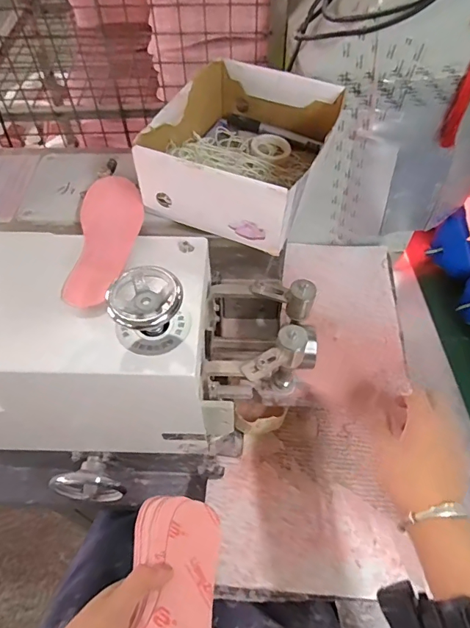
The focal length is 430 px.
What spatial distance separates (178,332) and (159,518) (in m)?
0.187

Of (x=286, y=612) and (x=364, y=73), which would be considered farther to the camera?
(x=364, y=73)

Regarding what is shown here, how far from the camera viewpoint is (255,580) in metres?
0.521

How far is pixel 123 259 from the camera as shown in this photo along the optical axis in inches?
18.32

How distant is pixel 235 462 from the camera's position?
1.980 feet

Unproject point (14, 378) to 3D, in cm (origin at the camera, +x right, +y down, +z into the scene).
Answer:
(-29.8, 8.7, 58.6)

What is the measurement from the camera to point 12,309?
426mm

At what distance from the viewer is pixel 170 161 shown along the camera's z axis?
44.7 centimetres

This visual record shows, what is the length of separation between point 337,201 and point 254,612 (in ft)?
2.014

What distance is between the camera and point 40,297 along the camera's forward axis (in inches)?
16.96

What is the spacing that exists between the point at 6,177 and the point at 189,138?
248 mm

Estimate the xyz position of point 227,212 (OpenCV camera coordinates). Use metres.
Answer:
(-0.008, -0.108, 0.466)

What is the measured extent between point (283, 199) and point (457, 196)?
0.493m

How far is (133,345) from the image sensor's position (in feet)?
1.318

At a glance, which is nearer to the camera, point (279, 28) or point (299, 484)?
point (299, 484)

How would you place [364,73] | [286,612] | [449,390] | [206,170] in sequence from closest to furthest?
[206,170], [286,612], [364,73], [449,390]

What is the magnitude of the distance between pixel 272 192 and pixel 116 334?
20.2 cm

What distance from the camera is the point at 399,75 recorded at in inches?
22.78

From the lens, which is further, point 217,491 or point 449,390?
point 449,390

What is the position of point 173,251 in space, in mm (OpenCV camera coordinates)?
(-67, -69, 474)

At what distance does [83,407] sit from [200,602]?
32.6 centimetres

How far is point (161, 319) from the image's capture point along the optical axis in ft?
1.217

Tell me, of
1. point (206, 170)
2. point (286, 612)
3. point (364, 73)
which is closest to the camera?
point (206, 170)
